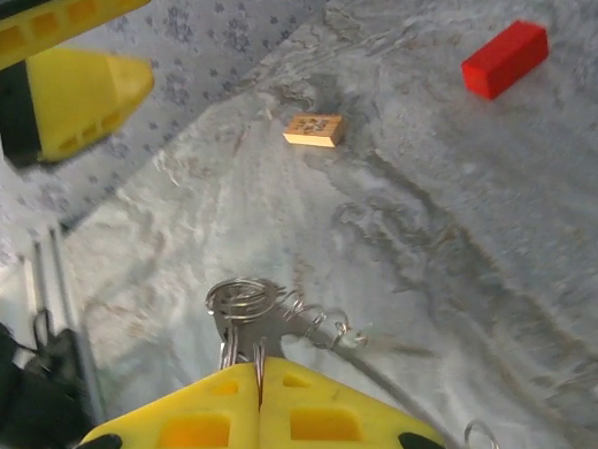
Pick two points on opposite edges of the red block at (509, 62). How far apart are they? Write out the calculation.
Physical size: about 3.8 cm
Opposite edges: (492, 40), (520, 77)
Size in the image = sqrt((520 - 492)^2 + (77 - 40)^2) = 46 px
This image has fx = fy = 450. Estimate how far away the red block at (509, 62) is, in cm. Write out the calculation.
Distance from the camera = focal length * physical size / size in the image = 450 * 3.8 / 46 = 37.2 cm
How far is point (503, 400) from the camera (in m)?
0.250
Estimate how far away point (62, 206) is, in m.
0.639
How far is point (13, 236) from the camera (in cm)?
62.9
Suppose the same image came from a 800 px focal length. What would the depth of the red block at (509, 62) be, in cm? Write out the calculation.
Distance from the camera = focal length * physical size / size in the image = 800 * 3.8 / 46 = 66.1 cm
